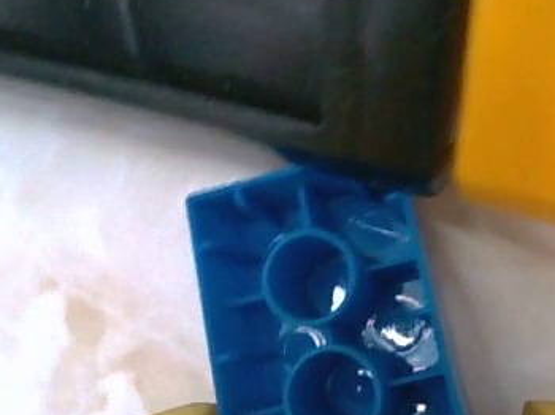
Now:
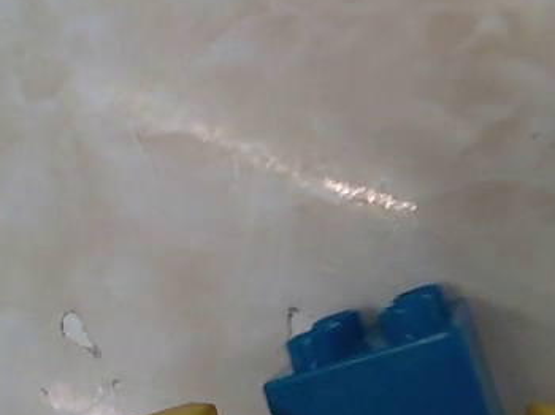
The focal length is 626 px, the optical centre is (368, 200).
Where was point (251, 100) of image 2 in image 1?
out of view
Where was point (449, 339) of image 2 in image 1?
moved
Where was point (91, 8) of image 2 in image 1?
out of view
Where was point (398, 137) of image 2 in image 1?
out of view
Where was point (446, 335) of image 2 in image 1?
moved
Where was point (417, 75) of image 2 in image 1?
out of view
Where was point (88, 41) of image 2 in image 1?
out of view
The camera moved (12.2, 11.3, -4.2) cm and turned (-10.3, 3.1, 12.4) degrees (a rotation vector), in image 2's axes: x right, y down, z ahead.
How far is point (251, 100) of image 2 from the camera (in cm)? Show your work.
Same point in image 1: out of view, so can't triangulate
Estimated depth ~ 12.9 cm
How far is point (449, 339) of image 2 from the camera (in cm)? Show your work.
Same point in image 1: it moved, so can't triangulate
Estimated depth ~ 9.1 cm
